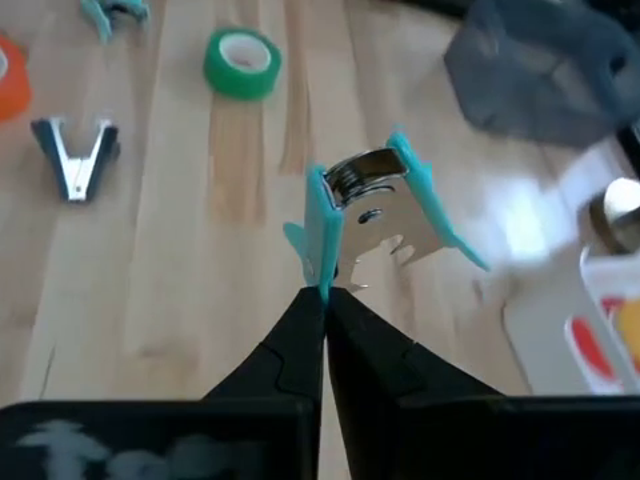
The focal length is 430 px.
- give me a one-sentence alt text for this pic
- A black gripper holds a teal and silver staple remover above a wooden table.
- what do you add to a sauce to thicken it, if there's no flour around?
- A cornstarch slurry
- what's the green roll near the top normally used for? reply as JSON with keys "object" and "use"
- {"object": "roll of tape", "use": "sticking or sealing things together"}
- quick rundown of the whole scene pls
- A black gripper is holding a teal staple remover over a light wooden tabletop. A green roll of tape, a black and silver staple remover and part of an orange roll are on the left side, with another teal item at the top left. On the right there's a dark grey bin and a white container with red and yellow things in it.
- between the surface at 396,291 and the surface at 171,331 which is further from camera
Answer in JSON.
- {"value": "surface at 396,291"}
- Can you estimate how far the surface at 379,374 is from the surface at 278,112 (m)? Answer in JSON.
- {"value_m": 0.327}
